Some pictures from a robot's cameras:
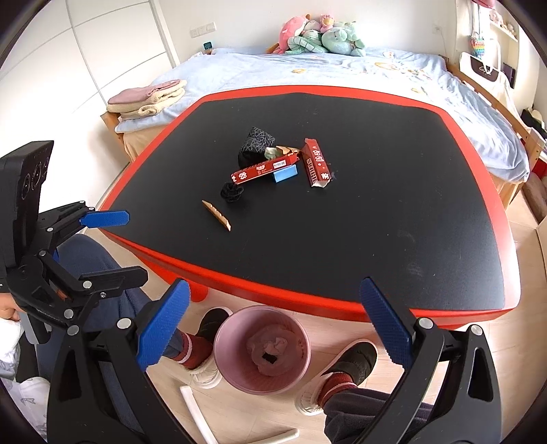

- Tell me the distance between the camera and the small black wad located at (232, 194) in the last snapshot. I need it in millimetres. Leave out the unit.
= 253
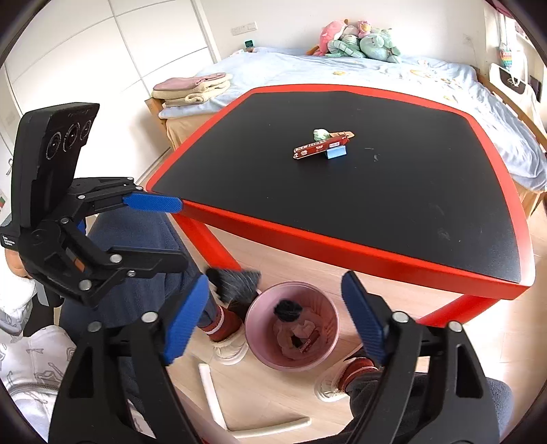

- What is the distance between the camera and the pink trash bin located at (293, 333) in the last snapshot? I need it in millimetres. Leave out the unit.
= 560
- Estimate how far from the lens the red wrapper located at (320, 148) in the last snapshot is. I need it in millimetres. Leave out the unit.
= 298
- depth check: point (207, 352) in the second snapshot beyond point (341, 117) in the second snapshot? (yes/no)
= Yes.
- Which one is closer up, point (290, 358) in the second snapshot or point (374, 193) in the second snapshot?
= point (374, 193) in the second snapshot
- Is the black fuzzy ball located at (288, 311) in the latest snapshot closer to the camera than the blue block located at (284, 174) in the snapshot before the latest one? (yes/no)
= No.
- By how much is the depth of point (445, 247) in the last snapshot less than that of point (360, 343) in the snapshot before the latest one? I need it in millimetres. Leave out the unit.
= 314
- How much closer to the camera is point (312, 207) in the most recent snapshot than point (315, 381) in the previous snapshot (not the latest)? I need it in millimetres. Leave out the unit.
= 151
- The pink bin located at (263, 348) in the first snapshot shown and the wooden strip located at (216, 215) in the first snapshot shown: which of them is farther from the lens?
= pink bin
